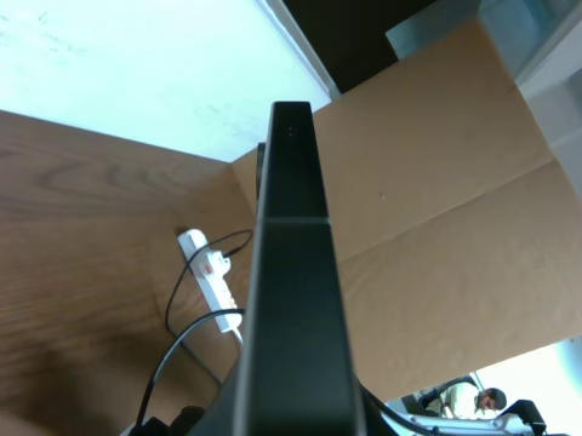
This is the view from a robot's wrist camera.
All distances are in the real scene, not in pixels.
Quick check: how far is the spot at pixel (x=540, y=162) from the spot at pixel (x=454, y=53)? approximately 339 mm
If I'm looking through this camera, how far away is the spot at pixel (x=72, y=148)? approximately 627 mm
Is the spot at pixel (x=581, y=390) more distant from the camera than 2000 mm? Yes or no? yes
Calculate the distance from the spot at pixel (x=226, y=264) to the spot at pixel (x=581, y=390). approximately 3423 mm
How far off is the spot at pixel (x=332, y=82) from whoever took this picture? approximately 997 mm
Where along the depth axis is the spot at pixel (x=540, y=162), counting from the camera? approximately 908 mm
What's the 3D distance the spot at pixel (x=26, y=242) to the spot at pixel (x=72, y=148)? approximately 208 mm
